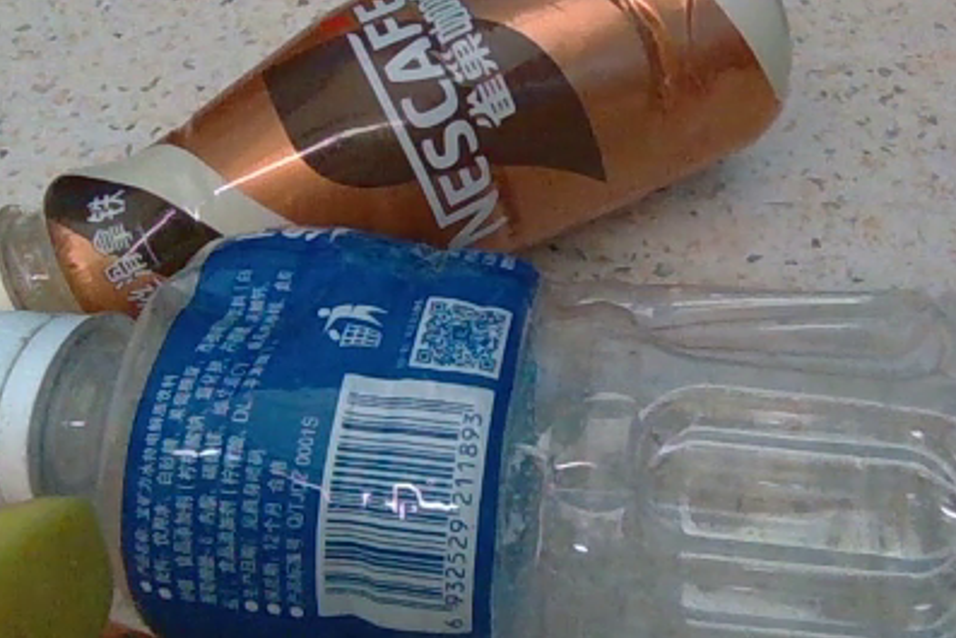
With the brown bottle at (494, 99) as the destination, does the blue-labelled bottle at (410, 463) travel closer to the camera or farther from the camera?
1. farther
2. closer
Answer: 1
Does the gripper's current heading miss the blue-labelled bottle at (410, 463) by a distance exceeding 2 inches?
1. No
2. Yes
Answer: 1
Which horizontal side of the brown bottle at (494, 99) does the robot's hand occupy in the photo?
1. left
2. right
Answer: 2
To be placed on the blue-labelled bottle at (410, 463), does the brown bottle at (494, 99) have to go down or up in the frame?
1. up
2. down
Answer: 2
